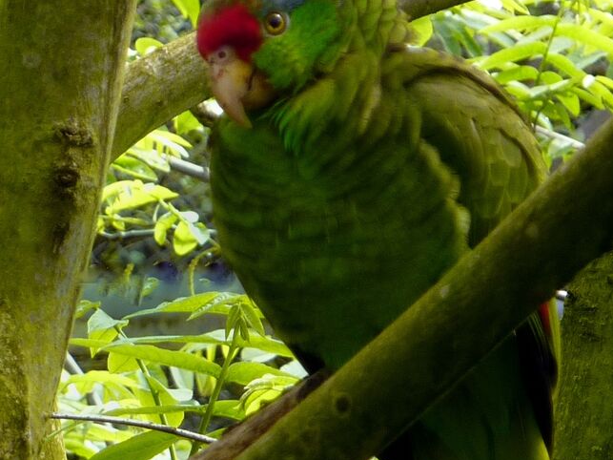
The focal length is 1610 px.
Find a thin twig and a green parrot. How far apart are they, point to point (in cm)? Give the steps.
Thin twig: at (134, 423), depth: about 77.7 cm
Green parrot: at (382, 224), depth: about 78.3 cm
Difference in the image plane: about 15.4 cm
Depth difference = 78.3 - 77.7 = 0.6 cm
Total distance = sqrt(difference in the image plane^2 + depth difference^2) = sqrt(15.4^2 + 0.6^2) = 15.4 cm
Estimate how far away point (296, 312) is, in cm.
83.4
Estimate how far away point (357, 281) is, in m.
0.801
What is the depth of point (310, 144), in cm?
78.2
